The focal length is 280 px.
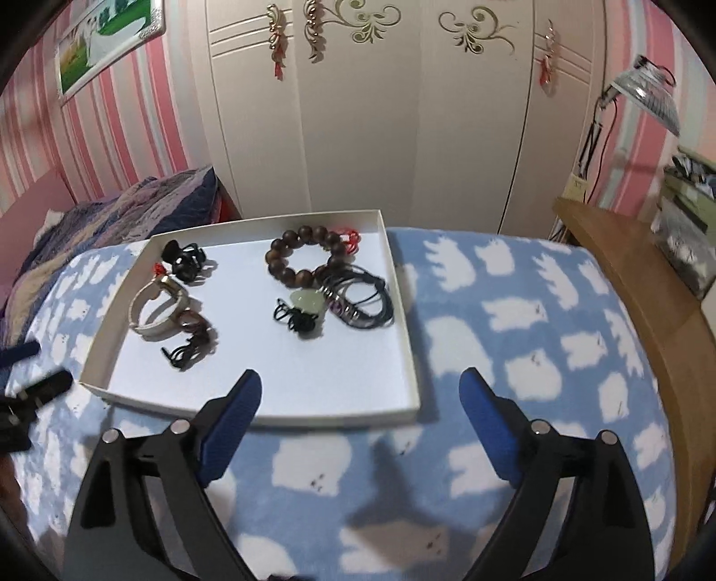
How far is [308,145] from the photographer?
874mm

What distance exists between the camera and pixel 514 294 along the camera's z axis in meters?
0.27

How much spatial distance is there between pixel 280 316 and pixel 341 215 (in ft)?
0.47

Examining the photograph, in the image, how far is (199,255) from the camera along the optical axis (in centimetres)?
29.1

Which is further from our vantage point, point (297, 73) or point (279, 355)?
point (297, 73)

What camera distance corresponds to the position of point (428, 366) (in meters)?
0.22

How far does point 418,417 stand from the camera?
7.68 inches

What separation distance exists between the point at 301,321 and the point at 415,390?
0.12m

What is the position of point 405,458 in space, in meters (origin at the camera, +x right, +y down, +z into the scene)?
(0.034, 0.119, 0.174)

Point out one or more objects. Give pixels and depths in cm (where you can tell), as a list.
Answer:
- white bangle [157, 313]
- white wardrobe [367, 134]: 84.2 cm
- brown wooden bead bracelet [304, 259]
- quilted bed [112, 210]
- wooden desk [627, 277]
- cloth [515, 340]: 23.1 cm

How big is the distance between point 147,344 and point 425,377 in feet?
0.94

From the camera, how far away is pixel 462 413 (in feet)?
0.63

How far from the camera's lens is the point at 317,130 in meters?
0.83

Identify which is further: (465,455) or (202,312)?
(202,312)

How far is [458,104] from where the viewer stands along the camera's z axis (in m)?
0.72

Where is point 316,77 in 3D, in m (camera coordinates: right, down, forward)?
(-0.139, -0.711, 0.685)

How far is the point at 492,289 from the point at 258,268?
0.26m

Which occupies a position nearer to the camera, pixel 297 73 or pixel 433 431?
pixel 433 431
